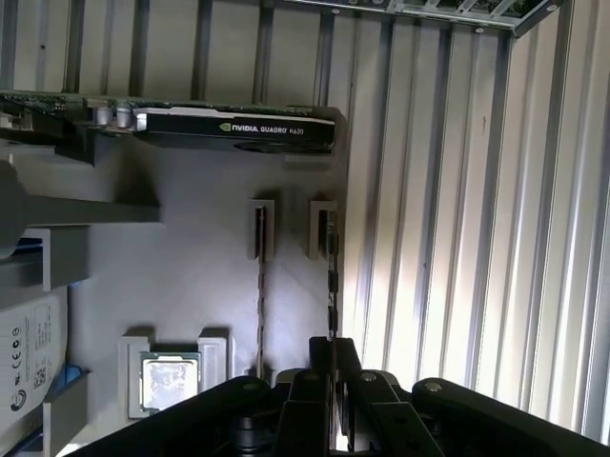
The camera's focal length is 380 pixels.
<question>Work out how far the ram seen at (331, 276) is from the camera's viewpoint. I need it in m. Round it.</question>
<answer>0.21 m</answer>
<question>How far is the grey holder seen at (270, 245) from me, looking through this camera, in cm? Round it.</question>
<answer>23 cm</answer>
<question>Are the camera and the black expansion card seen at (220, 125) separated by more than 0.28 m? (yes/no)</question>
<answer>no</answer>
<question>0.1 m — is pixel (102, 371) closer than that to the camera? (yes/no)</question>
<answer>no</answer>
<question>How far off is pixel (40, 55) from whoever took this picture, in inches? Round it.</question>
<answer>9 in</answer>
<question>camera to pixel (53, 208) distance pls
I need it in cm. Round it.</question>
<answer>13 cm</answer>
